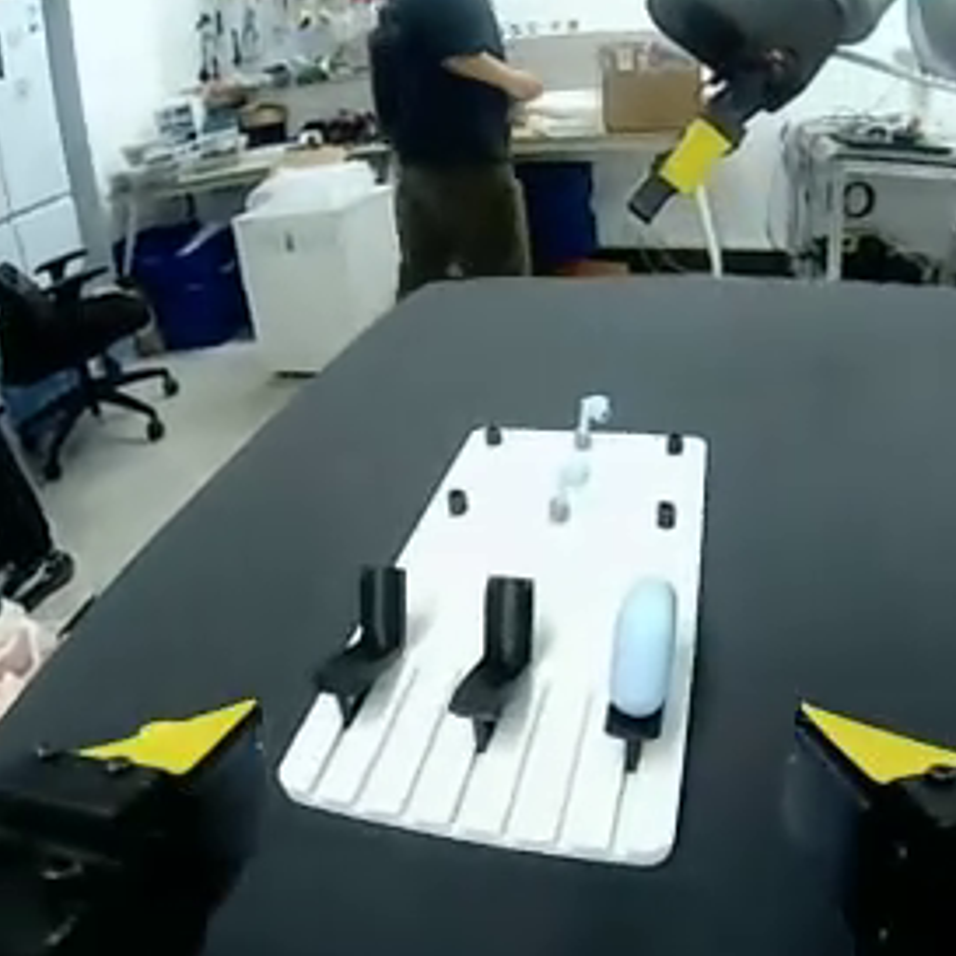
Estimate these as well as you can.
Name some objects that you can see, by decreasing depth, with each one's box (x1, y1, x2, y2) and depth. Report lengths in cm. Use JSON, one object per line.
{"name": "blue plastic bin", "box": [130, 224, 249, 350], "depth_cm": 289.6}
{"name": "cardboard box", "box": [602, 63, 704, 133], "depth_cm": 232.9}
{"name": "white cabinet", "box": [235, 186, 399, 375], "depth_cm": 232.3}
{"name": "black sneaker", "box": [0, 546, 77, 609], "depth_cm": 154.9}
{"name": "white slotted board", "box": [280, 431, 707, 868], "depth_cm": 26.3}

